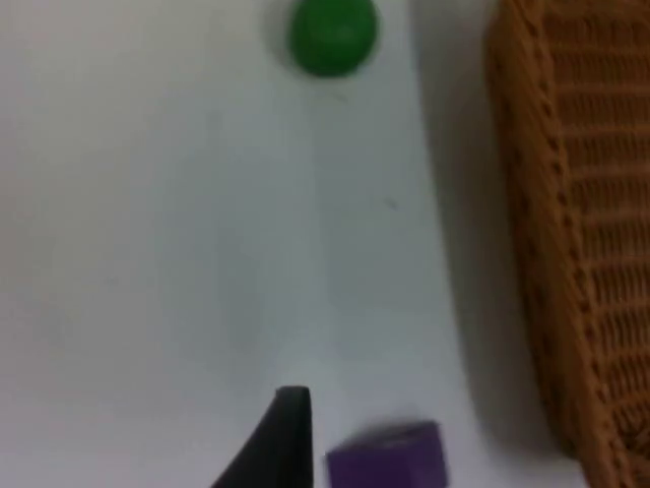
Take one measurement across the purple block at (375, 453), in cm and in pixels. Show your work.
True size ≈ 5.4 cm
Endpoints: (326, 453), (444, 453)
Size in the image = 444 - 326 = 118 px
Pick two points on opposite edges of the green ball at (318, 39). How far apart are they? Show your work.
True size ≈ 4.4 cm
Endpoints: (286, 39), (377, 39)
Size in the image = 377 - 286 = 91 px
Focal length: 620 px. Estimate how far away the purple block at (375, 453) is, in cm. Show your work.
Depth = focal length × true size / size in the image = 620 × 5.4 / 118 = 28.4 cm
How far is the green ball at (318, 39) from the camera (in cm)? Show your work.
Depth = focal length × true size / size in the image = 620 × 4.4 / 91 = 30.0 cm
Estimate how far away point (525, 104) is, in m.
0.295
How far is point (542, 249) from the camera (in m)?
0.291
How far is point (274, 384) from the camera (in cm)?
27.5
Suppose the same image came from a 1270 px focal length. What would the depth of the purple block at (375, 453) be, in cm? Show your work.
Depth = focal length × true size / size in the image = 1270 × 5.4 / 118 = 58.1 cm
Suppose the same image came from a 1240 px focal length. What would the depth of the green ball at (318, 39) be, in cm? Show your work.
Depth = focal length × true size / size in the image = 1240 × 4.4 / 91 = 60.0 cm
